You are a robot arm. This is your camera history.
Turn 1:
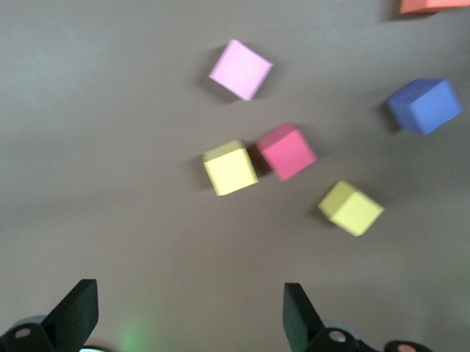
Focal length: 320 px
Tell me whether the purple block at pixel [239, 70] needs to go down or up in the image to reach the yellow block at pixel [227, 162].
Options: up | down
down
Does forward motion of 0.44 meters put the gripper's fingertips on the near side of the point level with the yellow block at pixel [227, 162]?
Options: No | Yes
No
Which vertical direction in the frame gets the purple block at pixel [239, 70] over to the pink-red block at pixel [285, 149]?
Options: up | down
down
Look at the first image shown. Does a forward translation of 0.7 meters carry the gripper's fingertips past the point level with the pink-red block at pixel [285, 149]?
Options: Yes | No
Yes
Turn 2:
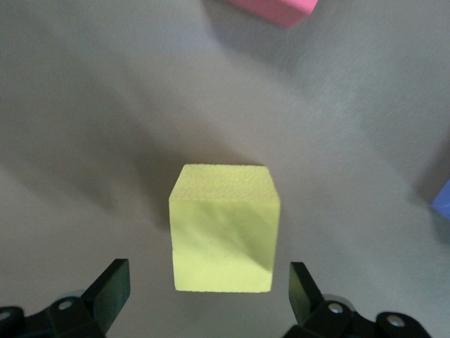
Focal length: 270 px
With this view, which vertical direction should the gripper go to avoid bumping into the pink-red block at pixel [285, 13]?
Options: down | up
down
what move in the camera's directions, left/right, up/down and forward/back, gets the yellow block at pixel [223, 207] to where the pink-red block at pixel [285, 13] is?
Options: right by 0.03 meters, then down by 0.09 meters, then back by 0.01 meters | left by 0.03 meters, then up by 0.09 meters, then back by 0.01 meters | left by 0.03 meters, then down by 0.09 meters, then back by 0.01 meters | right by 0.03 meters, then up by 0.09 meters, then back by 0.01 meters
right by 0.03 meters, then up by 0.09 meters, then back by 0.01 meters
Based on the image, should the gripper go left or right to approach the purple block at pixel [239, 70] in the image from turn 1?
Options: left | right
right
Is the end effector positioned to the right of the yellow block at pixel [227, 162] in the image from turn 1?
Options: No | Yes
No
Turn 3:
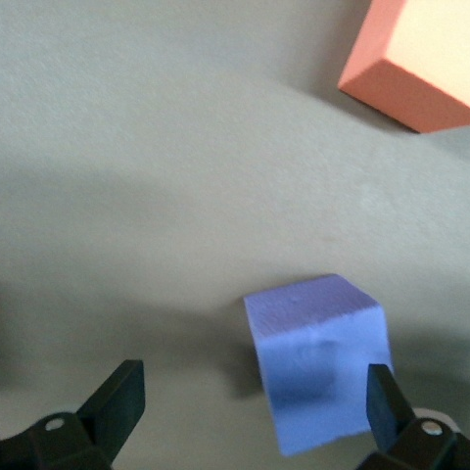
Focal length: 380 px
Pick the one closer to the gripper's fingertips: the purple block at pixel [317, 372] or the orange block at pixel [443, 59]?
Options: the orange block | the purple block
the purple block
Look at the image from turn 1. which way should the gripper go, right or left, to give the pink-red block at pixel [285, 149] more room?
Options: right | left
left
